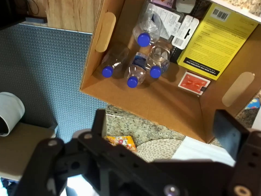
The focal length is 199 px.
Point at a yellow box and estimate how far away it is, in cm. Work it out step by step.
Location: (217, 41)
Endpoints: (195, 30), (235, 54)
Size in the image = sqrt((235 - 195)**2 + (54 - 30)**2) = 47 px
Physical size ~ 14.2 cm
Depth = focal length * physical size / size in the image = 199 * 14.2 / 47 = 60.1 cm
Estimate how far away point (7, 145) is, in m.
2.008
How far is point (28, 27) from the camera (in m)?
1.677
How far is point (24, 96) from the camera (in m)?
2.131
